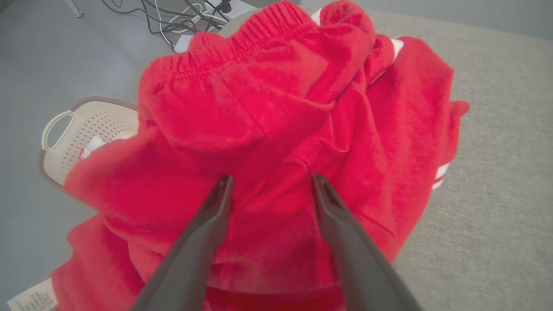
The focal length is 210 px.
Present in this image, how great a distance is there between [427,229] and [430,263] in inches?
0.84

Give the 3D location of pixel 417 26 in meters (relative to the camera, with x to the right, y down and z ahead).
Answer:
(0.146, -0.144, 0.213)

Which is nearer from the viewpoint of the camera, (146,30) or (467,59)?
(467,59)

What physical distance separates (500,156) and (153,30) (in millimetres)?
1116

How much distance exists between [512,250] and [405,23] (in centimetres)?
22.4

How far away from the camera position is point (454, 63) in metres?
0.186

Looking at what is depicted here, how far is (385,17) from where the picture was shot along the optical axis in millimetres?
225

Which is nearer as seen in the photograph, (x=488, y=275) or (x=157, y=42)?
(x=488, y=275)

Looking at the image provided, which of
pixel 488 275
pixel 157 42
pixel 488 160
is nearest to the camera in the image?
pixel 488 275

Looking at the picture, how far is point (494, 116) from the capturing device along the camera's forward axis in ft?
0.529

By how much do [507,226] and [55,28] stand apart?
1689mm

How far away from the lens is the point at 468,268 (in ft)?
0.418

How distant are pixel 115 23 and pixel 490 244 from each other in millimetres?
1366

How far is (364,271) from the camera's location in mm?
61

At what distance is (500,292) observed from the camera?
12.1 centimetres

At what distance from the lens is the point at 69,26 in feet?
3.185

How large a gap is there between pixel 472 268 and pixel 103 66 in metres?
1.202

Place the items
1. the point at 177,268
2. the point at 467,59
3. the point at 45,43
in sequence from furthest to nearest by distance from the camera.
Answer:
the point at 45,43 → the point at 467,59 → the point at 177,268

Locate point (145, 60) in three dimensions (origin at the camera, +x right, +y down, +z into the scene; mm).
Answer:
(-515, -411, 815)

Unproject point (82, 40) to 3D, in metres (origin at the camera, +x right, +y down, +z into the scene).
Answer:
(-0.891, -0.573, 0.922)

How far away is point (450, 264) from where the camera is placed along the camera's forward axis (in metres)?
0.129

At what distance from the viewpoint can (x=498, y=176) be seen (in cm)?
14.4

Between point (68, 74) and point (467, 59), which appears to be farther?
point (68, 74)
